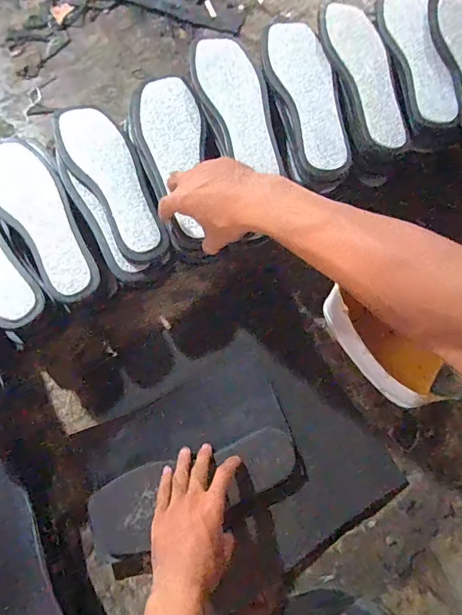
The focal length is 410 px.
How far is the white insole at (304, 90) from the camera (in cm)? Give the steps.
Opposite edges: (278, 22), (339, 176)
True size: about 22.0 cm
Size in pixels = sqrt((339 - 278)^2 + (176 - 22)^2) = 166 px
Depth = focal length * true size / size in pixels = 410 * 22.0 / 166 = 54.3 cm
